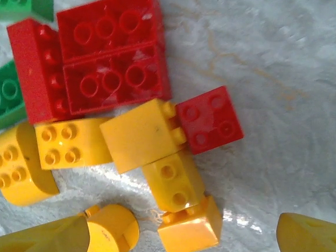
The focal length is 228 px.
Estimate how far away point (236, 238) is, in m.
0.152
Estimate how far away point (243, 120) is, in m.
0.144
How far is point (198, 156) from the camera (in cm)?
15.3
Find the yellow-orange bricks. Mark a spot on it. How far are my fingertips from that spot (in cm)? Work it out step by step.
Where the fingertips would meet: at (183, 226), depth ≈ 9.3 cm
Yellow-orange bricks: at (148, 142), depth ≈ 12.6 cm
Ahead = object depth - fingertip depth = 12.6 - 9.3 = 3.3 cm
Right of the fingertips ≈ -1.9 cm
Down from the fingertips ≈ -3.4 cm
Distance = √(ahead² + right² + down²) = √(3.3² + (-1.9)² + (-3.4)²) = 5.1 cm
